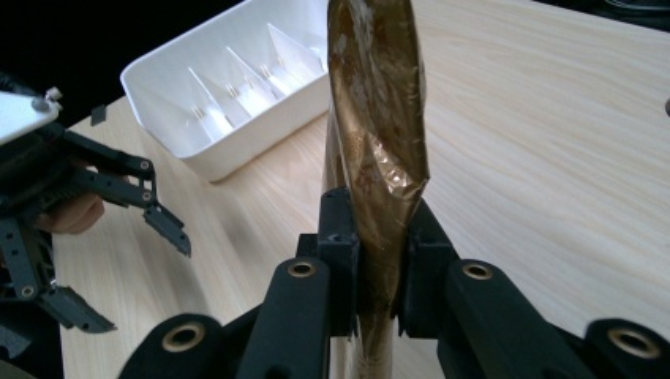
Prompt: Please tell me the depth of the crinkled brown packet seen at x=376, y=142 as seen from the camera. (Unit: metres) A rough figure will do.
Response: 0.07 metres.

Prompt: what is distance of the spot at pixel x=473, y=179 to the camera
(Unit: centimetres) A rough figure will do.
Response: 28 centimetres.

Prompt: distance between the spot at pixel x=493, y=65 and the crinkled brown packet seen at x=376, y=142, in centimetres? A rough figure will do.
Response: 34 centimetres.

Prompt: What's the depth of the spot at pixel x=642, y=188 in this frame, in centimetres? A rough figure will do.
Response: 24 centimetres.

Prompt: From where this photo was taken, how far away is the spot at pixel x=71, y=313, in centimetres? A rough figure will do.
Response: 19 centimetres.

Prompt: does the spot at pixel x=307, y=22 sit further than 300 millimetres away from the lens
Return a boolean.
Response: True

